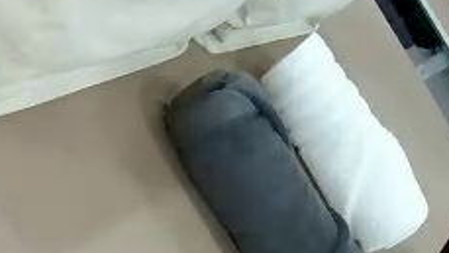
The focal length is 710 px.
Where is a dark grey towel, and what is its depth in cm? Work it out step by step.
Position in the image: (230, 136)
Endpoints: (225, 227), (309, 176)
Size in the image = √((309 − 225)² + (227 − 176)²) = 98 px
Physical size ≈ 7.4 cm
Distance from the camera = focal length × physical size / size in the image = 710 × 7.4 / 98 = 53.6 cm
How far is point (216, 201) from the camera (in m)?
0.529
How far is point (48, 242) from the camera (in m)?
0.421
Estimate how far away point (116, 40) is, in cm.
43.6
